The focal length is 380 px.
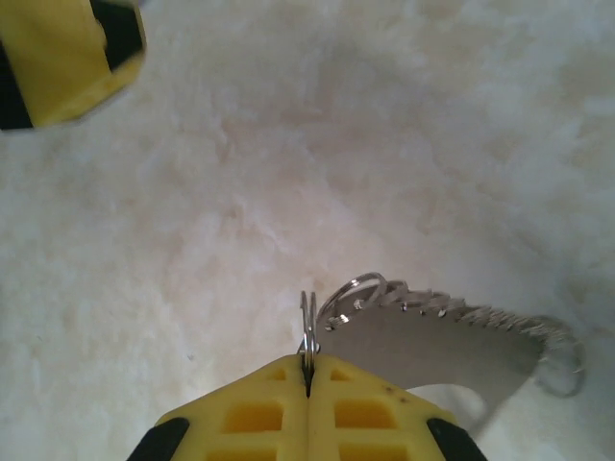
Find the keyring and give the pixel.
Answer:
[423, 351]

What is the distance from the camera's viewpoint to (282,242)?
0.889 feet

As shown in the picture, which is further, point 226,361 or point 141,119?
point 141,119

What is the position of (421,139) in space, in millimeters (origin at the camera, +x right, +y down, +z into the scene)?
(80, -67, 265)

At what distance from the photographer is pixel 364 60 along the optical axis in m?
0.314

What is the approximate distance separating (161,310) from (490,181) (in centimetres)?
24.7

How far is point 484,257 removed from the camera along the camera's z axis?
219mm

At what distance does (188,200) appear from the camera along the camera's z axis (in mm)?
319

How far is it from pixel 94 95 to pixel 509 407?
231 mm

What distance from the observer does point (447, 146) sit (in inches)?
10.09

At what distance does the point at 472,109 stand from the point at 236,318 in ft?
0.715

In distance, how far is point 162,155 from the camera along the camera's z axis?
0.354 metres

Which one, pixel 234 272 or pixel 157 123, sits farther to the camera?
pixel 157 123

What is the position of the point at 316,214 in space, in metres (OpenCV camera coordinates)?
(0.006, -0.014, 0.270)

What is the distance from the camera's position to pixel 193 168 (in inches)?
13.10

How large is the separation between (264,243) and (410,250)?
0.340 feet

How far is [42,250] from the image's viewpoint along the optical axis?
1.179 ft

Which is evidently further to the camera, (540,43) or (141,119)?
(141,119)
